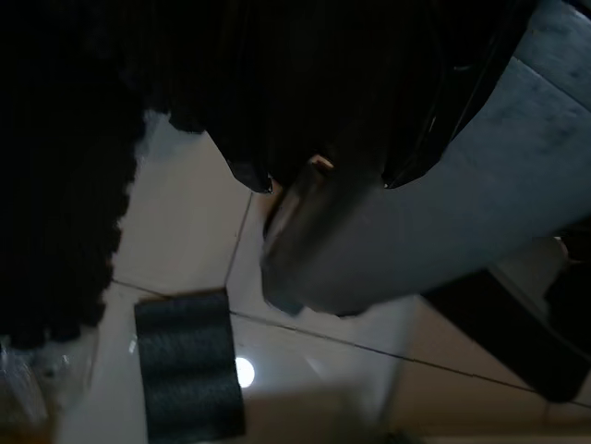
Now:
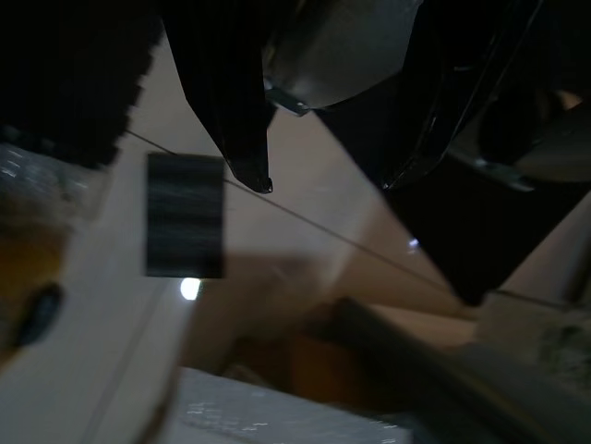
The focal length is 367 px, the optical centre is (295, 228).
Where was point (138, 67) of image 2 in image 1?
[113, 210]
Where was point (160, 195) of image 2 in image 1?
[153, 349]
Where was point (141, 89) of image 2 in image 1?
[121, 233]
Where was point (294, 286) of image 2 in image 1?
[333, 423]
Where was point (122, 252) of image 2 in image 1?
[121, 424]
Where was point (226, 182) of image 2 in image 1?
[233, 314]
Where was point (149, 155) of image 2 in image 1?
[135, 306]
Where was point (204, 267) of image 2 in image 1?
[219, 424]
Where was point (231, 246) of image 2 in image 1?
[249, 390]
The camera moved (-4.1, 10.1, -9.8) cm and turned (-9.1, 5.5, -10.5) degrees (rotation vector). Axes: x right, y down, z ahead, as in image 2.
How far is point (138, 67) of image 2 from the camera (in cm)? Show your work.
Same point in image 1: (113, 210)
Lens distortion: small
Corrected for the turn = (113, 210) rotated by (9.1, -5.5, 10.5) degrees = (73, 109)
Parallax in x = 73 - 138 = -65 px
Pixels from centre = 73 - 295 = -222 px
Depth = (focal length · move right - pixels from centre · move ahead) / parallax = (367 · (-4.1) - (-222) · (-9.8)) / (-65) = (-1504.7 - 2175.6) / (-65) = -3680.3 / (-65) = 56.6 cm
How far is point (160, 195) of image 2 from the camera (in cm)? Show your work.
Same point in image 1: (153, 349)
Lens distortion: small
Corrected for the turn = (153, 349) rotated by (9.1, -5.5, 10.5) degrees = (102, 260)
Parallax in y = 260 - 195 = 65 px
Pixels from centre = 260 - 228 = 32 px
Depth = (focal length · move down - pixels from centre · move ahead) / parallax = (367 · 10.1 - 32 · (-9.8)) / 65 = (3706.7 - (-313.6)) / 65 = 4020.3 / 65 = 61.9 cm
